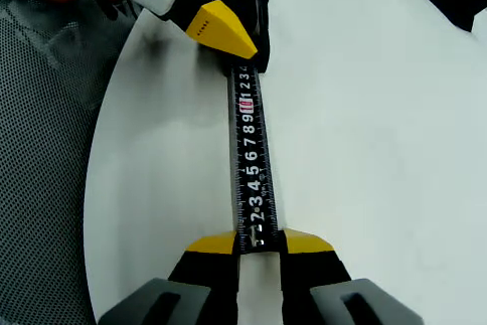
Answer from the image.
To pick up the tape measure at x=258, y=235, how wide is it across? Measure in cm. Close to 2.3 centimetres.
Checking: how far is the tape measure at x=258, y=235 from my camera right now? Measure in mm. It's about 111 millimetres away.
